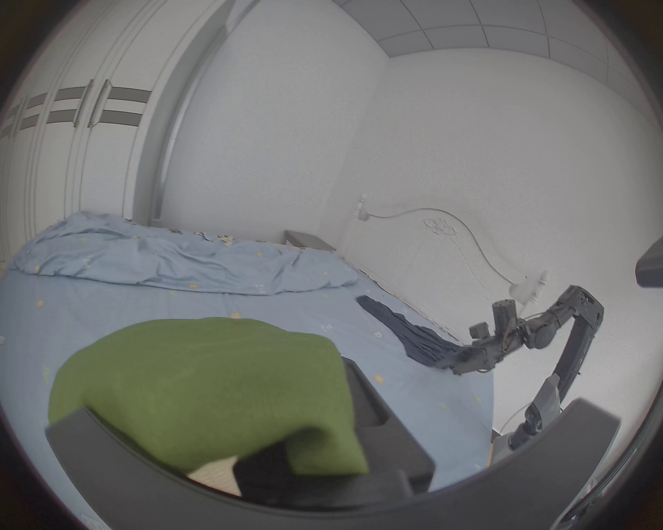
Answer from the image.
- Checking: how far is pixel (287,108) from pixel (183,144) in millimetres?
- Around 890 millimeters
- Work out how far pixel (183,144) is from the camera's viewpoint. (in millimetres)
- Around 895 millimeters
- From where this photo was taken, how far away is pixel (473,151) in millimetres?
- Around 848 millimeters
- If I'm looking through this camera, how far away is pixel (404,179) in millimetres?
- Around 1240 millimeters
- Depth comparison between pixel (172,187) and pixel (287,108): which is farther?
- Pixel (287,108)
- Say the depth of pixel (212,143). (in millimetres)
- Around 1020 millimeters
